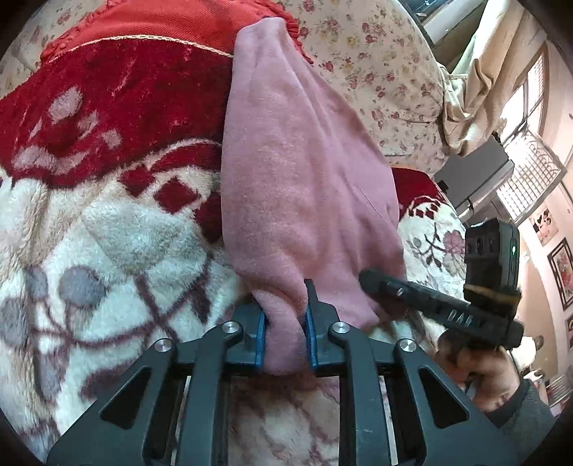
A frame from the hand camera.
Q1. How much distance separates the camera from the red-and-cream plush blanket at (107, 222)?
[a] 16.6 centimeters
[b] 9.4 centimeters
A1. b

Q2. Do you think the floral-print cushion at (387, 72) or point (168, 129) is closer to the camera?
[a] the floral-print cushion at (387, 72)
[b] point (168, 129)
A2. b

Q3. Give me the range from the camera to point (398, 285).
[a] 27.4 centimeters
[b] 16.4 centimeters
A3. b

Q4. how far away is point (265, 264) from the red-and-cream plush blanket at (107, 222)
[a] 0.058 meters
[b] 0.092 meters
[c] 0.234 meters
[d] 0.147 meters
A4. b

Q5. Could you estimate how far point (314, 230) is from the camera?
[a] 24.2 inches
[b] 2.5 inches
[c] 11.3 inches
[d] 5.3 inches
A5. d

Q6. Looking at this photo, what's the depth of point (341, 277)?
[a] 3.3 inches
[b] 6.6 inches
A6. b

